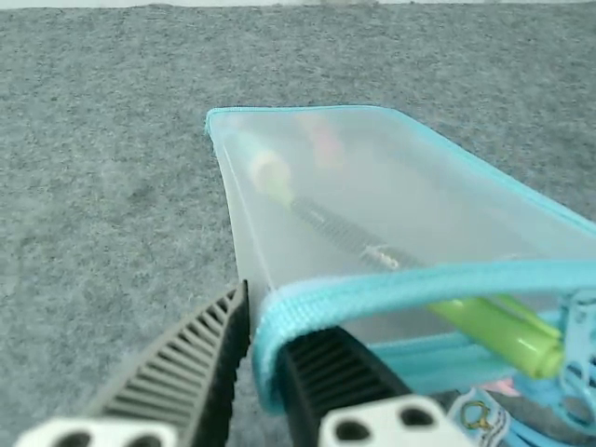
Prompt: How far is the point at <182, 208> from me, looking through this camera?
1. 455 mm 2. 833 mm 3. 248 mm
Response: 3

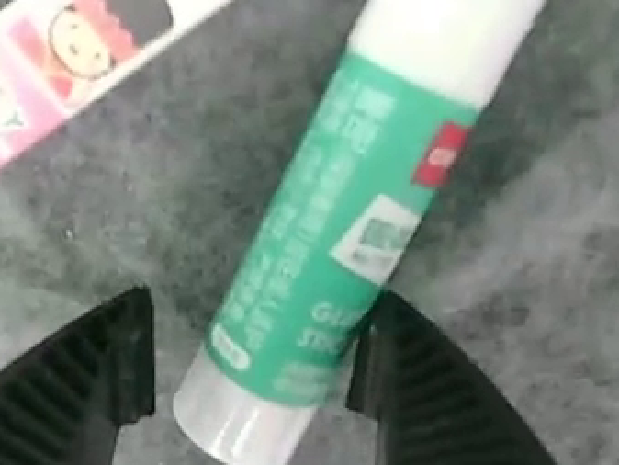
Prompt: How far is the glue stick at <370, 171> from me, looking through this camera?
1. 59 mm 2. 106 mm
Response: 2

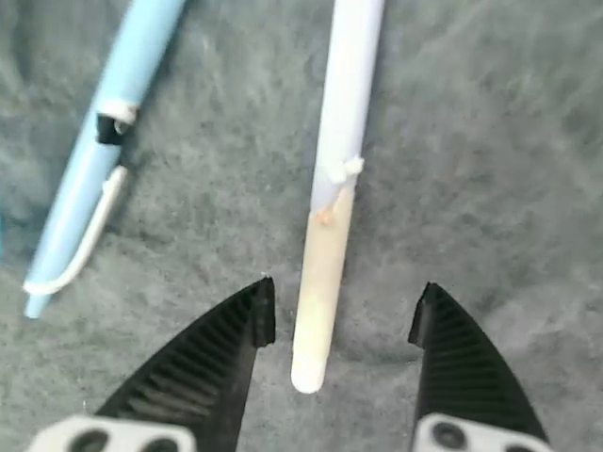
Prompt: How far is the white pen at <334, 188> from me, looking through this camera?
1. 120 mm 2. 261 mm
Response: 1

